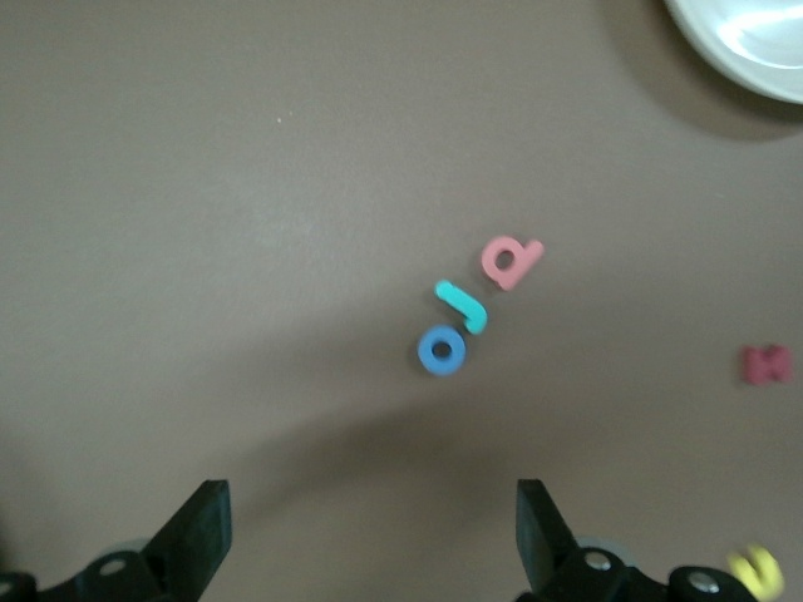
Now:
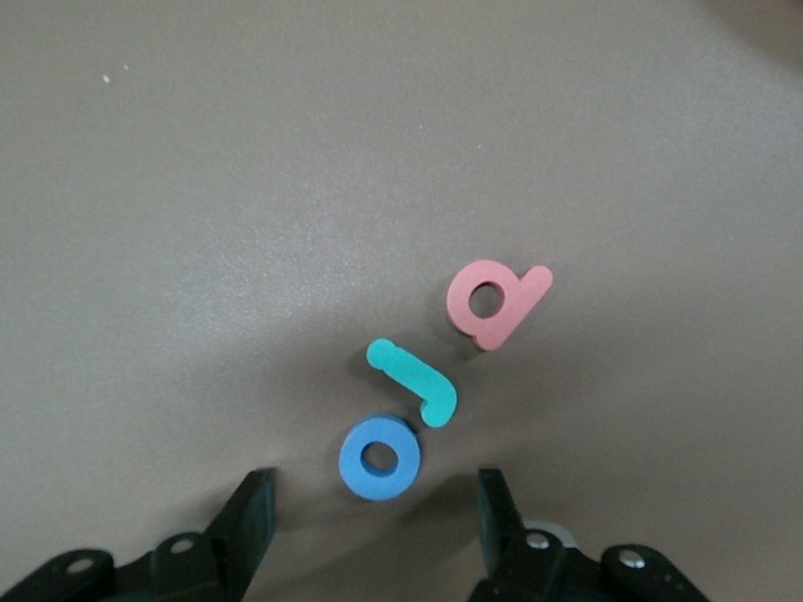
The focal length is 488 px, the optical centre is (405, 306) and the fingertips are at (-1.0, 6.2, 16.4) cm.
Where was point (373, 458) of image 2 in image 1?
[437, 351]
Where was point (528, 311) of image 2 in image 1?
[530, 268]
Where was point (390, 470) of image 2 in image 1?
[448, 357]
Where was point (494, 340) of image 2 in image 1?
[509, 284]
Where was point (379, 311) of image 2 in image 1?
[440, 264]
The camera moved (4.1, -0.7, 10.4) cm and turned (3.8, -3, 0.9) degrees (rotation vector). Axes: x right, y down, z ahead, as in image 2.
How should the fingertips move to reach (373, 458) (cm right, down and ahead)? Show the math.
In image 1: (437, 351)
Lens distortion: small
With the camera's turn undone = (437, 351) rotated by (-3.8, 3, -0.9) degrees = (464, 383)
Shift in x = 464 - 373 = 91 px
Pixels from centre = 464 - 405 = 59 px
Depth = (focal length * move right - pixels from centre * move ahead) / shift = (488 * 4.1 - 59 * 10.4) / 91 = (2000.8 - 613.6) / 91 = 1387.2 / 91 = 15.2 cm
Right of the camera = (x - centre x) * depth / focal length = (373 - 405) * 15.2 / 488 = -1.0 cm
Down from the camera = (y - centre y) * depth / focal length = (458 - 306) * 15.2 / 488 = 4.7 cm
Offset = (right, down, depth) - fingertips = (-1.0, 4.7, 15.2) - (-1.0, 6.2, 16.4) = (0.0, -1.5, -1.2) cm
Is that point where the fingertips would close? maybe
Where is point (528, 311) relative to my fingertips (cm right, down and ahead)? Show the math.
In image 1: (530, 268)
Lens distortion: small
With the camera's turn undone = (530, 268) rotated by (-3.8, 3, -0.9) degrees = (557, 298)
Shift in x = 557 - 528 = 29 px
Pixels from centre = 557 - 405 = 152 px
Depth = (focal length * move right - pixels from centre * move ahead) / shift = (488 * 4.1 - 152 * 10.4) / 29 = (2000.8 - 1580.8) / 29 = 420 / 29 = 14.5 cm
Right of the camera = (x - centre x) * depth / focal length = (528 - 405) * 14.5 / 488 = 3.7 cm
Down from the camera = (y - centre y) * depth / focal length = (311 - 306) * 14.5 / 488 = 0.1 cm
Offset = (right, down, depth) - fingertips = (3.7, 0.1, 14.5) - (-1.0, 6.2, 16.4) = (4.7, -6.1, -1.9) cm
Is that point where the fingertips would close? no
